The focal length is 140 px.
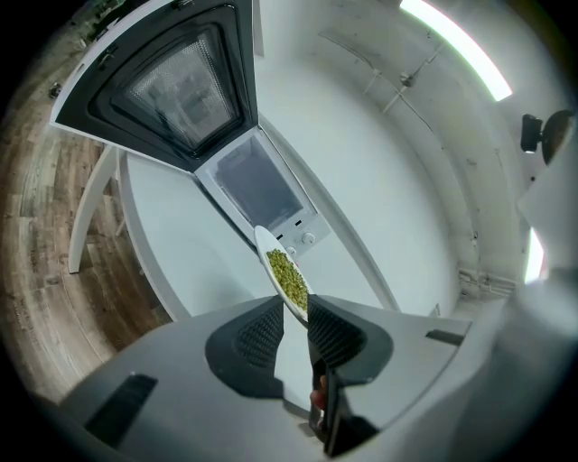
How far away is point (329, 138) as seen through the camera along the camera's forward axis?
1.385 m

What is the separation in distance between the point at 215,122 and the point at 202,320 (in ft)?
1.145

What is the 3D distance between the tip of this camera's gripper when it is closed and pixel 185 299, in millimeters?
123

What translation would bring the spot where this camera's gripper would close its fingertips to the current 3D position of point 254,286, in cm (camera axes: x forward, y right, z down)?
(17.6, -8.8, 7.1)

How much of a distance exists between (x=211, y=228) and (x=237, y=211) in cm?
12.5

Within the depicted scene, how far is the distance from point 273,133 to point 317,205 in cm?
104.7

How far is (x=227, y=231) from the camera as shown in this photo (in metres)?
0.356

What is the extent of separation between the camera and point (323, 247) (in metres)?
1.534

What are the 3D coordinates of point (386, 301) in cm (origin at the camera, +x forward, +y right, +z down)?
(156.6, 137.0, 101.3)

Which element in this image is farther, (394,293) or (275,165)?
(394,293)

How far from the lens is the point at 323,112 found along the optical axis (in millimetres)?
1370

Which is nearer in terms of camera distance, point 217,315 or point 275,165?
point 217,315

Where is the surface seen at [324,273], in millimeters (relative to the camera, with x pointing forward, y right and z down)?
(1543, 405, 512)

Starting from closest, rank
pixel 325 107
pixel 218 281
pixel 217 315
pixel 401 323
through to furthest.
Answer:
1. pixel 401 323
2. pixel 217 315
3. pixel 218 281
4. pixel 325 107

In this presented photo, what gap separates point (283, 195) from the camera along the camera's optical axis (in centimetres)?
42.3

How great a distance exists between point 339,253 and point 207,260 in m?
1.534

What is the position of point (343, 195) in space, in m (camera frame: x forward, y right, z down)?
(1.411, 0.583, -0.389)

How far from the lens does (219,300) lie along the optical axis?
165 millimetres

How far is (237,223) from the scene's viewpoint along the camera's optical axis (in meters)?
0.404

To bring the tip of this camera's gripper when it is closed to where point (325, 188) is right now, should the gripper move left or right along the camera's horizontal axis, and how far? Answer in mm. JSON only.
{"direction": "right", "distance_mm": 371}

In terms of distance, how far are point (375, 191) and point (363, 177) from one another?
0.220 m

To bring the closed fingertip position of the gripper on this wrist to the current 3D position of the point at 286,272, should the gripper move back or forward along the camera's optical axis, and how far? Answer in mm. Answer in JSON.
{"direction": "forward", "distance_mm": 32}

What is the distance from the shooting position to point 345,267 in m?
1.548

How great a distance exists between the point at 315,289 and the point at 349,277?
45.0 centimetres

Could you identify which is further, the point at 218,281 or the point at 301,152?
the point at 301,152

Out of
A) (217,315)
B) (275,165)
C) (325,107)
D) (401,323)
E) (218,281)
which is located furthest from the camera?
(325,107)

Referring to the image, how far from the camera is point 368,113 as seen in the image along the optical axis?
138.1 centimetres
